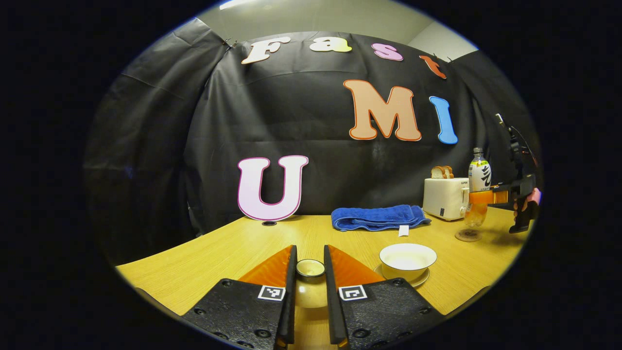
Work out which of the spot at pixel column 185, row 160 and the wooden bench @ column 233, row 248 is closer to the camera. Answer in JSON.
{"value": "wooden bench @ column 233, row 248"}
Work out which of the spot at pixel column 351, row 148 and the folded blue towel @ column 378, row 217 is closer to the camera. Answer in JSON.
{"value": "folded blue towel @ column 378, row 217"}
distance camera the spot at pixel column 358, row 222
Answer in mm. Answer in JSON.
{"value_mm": 448}
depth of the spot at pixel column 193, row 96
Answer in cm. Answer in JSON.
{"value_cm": 46.3}
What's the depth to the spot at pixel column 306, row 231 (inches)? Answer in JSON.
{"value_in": 17.9}
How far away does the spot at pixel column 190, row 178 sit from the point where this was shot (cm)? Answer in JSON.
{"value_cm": 50.8}
